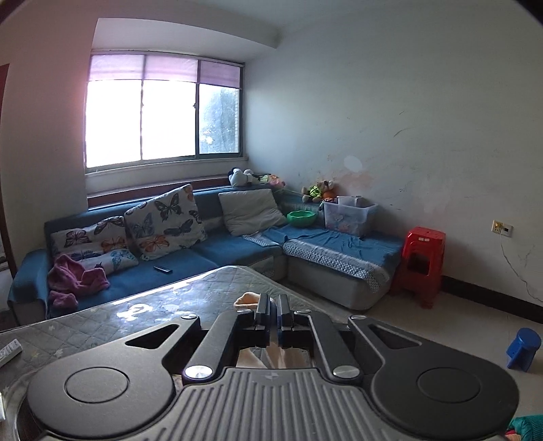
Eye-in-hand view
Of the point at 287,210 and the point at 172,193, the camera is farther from the point at 287,210.
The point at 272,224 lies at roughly 7.5 ft from the camera.
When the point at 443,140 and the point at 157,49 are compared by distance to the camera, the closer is the point at 443,140.
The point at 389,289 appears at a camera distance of 5.7 ft.
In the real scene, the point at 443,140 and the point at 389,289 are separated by 4.1 ft, point to point.
